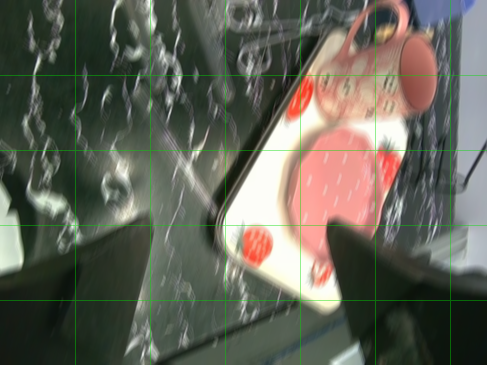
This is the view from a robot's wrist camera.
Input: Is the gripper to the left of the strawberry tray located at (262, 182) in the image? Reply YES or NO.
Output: YES
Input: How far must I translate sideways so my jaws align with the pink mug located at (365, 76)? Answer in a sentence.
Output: Centering the tool tip on the pink mug located at (365, 76) calls for a sideways translation of 13.6 cm right.
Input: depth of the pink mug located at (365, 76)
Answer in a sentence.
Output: From the viewpoint of this photo, the pink mug located at (365, 76) is 33.0 cm away.
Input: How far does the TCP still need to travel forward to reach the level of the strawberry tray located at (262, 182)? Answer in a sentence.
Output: The remaining forward travel before the fingers are even with the strawberry tray located at (262, 182) is 15.3 cm.
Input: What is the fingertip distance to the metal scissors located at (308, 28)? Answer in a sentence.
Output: Distance from the claw tips to the metal scissors located at (308, 28) is estimated at 33.6 cm.
